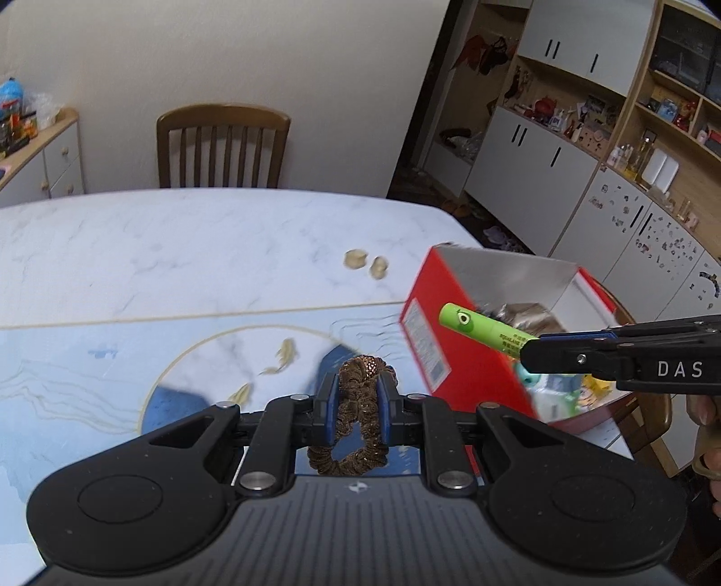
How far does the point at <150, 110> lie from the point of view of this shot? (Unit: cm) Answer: About 85.7 centimetres.
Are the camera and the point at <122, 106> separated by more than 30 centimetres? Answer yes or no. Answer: Yes
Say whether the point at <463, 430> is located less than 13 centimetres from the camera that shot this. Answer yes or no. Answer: Yes
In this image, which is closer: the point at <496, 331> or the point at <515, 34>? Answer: The nearer one is the point at <496, 331>.
